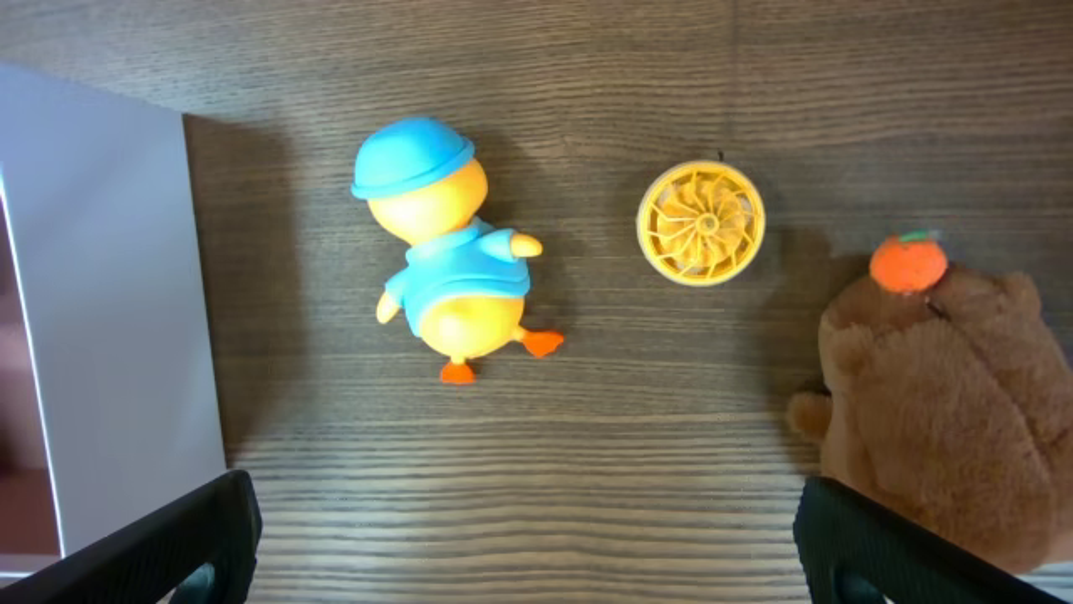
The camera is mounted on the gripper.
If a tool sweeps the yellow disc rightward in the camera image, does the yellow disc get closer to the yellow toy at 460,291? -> No
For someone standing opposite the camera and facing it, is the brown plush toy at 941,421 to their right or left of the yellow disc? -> Left
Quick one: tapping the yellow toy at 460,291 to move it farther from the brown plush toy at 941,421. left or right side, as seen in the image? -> Right
